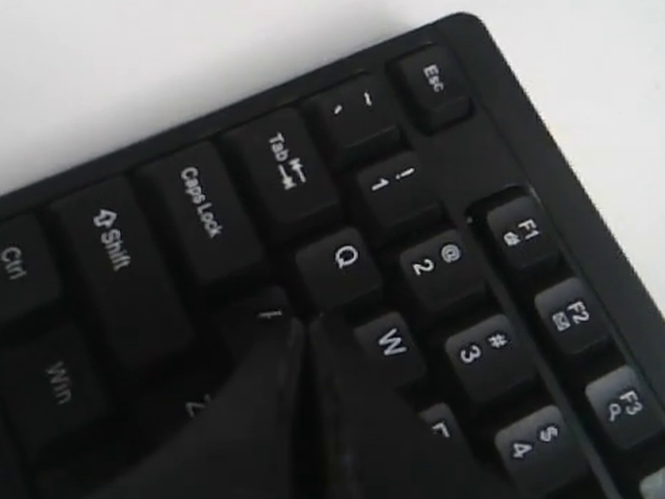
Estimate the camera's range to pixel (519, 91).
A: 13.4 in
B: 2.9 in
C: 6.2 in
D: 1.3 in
C
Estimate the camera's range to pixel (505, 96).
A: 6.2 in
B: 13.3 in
A
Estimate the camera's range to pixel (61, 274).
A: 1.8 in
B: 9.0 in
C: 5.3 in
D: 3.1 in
C
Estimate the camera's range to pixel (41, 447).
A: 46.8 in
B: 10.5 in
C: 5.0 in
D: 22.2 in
C
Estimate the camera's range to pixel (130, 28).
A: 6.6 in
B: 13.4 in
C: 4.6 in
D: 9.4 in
A
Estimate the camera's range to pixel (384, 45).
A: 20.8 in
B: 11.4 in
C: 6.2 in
C
